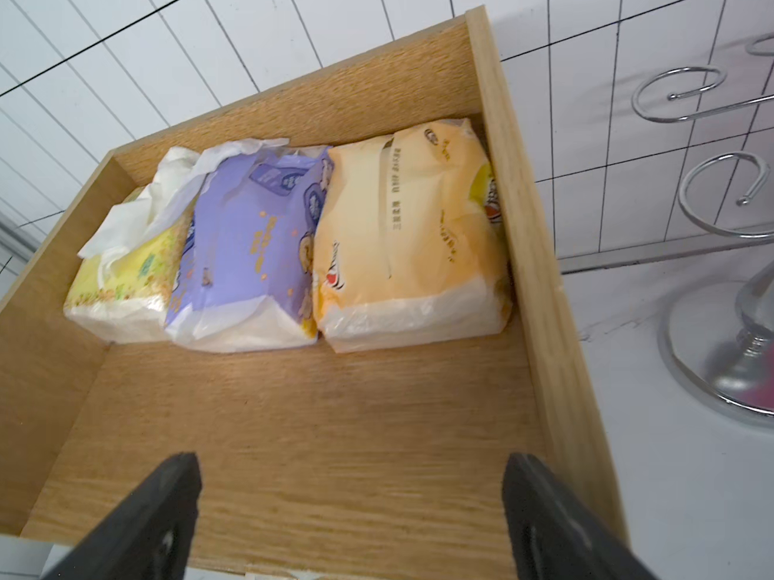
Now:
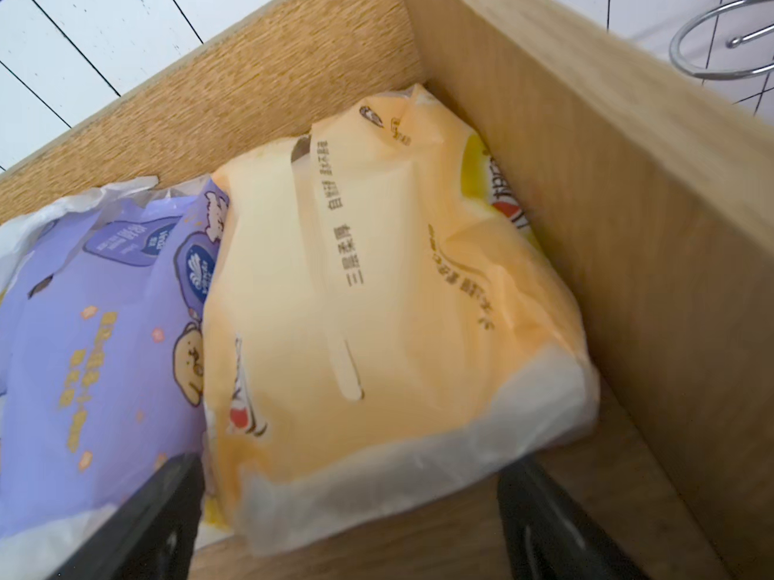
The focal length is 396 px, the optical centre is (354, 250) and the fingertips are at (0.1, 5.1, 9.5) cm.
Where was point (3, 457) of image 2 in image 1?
[214, 275]
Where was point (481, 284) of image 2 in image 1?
[455, 242]
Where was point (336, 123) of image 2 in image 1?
[409, 137]
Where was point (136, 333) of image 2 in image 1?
[285, 229]
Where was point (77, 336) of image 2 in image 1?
[257, 224]
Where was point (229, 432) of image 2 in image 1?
[324, 285]
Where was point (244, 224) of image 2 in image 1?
[348, 188]
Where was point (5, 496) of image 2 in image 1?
[216, 289]
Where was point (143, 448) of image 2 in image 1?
[285, 282]
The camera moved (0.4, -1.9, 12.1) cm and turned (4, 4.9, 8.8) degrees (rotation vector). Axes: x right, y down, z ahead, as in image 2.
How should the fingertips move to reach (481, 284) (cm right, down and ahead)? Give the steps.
Match in image 1: (455, 242)
Lens distortion: small
Without the rotation = (455, 242) rotated by (-4, -4.9, -8.8) degrees = (419, 257)
Shift in x = 419 − 481 = -62 px
Pixels from centre = 419 − 354 = 65 px
Depth = (focal length × move right − pixels from centre × move ahead) / shift = (396 × 0.4 − 65 × 12.1) / (-62) = (158.4 − 786.5) / (-62) = -628.1 / (-62) = 10.1 cm
Right of the camera = (x − centre x) × depth / focal length = (481 − 354) × 10.1 / 396 = 3.2 cm
Down from the camera = (y − centre y) × depth / focal length = (284 − 250) × 10.1 / 396 = 0.9 cm
Offset = (right, down, depth) − fingertips = (3.2, 0.9, 10.1) − (0.1, 5.1, 9.5) = (3.1, -4.2, 0.6) cm
Between the fingers? no
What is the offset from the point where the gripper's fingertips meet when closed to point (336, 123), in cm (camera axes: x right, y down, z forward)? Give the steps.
Match in image 1: (409, 137)
Lens distortion: small, but non-square pixels can throw off triangulation
Estimated depth ≈ 14.9 cm
Right of the camera ≈ -0.7 cm
Down from the camera ≈ -4.4 cm
Offset = (right, down, depth) − fingertips = (-0.7, -4.4, 14.9) − (0.1, 5.1, 9.5) = (-0.8, -9.5, 5.4) cm
Between the fingers? no
